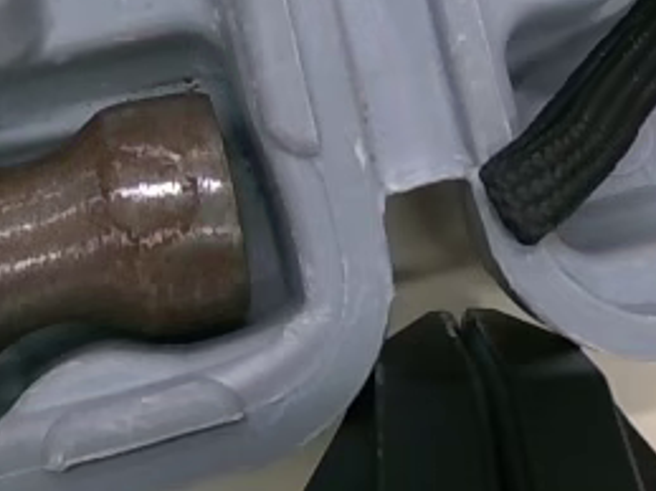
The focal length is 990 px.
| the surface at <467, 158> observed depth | 8.2 centimeters |
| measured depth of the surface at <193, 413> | 7.7 centimeters |
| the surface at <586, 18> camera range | 8.6 centimeters |
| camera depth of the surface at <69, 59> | 8.7 centimeters |
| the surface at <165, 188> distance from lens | 7.9 centimeters |
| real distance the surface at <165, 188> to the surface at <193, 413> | 1.8 centimeters |
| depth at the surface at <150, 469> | 7.7 centimeters |
